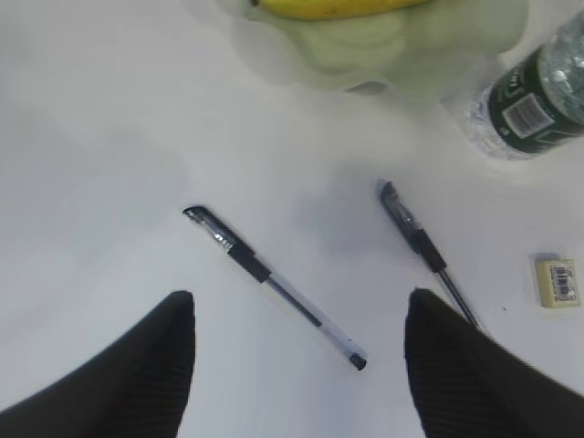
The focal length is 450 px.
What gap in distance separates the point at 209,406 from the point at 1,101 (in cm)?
23.3

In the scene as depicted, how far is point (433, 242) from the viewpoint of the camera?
0.311 m

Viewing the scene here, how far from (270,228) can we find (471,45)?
0.183 meters

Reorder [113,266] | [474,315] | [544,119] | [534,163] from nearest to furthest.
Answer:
1. [544,119]
2. [113,266]
3. [474,315]
4. [534,163]

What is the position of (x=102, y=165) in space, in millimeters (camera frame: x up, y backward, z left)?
(25, -290, 122)

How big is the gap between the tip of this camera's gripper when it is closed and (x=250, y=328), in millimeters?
173

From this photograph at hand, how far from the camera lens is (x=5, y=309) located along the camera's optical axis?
0.879 feet

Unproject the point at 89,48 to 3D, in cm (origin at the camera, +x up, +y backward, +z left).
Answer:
(10.4, -30.4, 13.6)

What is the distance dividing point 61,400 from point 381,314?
0.816ft

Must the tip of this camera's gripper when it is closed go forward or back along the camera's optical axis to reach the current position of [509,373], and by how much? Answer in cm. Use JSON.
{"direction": "back", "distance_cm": 4.2}

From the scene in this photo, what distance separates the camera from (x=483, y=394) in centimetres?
7.5

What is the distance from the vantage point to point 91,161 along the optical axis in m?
0.290

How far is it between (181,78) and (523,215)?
25.9 centimetres

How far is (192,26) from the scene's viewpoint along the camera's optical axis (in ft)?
1.036

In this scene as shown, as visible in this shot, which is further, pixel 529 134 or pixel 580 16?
pixel 529 134

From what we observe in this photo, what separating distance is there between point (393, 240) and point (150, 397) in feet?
0.786

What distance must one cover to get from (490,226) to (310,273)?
0.436ft

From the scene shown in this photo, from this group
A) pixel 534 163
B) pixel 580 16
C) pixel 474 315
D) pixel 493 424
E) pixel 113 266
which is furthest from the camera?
pixel 534 163

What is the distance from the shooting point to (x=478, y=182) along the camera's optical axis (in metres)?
0.323

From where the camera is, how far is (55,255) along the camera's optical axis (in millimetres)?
277

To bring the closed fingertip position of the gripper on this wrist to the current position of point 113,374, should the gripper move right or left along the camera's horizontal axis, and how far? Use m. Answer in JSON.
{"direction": "left", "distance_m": 0.034}

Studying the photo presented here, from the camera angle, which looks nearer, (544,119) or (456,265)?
(544,119)

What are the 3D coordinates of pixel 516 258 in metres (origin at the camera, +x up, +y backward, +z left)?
(-0.038, -0.316, -0.156)

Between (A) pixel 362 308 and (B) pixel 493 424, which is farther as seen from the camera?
(A) pixel 362 308

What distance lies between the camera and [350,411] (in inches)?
11.18

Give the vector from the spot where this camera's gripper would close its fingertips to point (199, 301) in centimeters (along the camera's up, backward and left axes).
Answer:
(-3.0, -16.3, 6.1)

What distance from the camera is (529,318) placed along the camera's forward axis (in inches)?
12.22
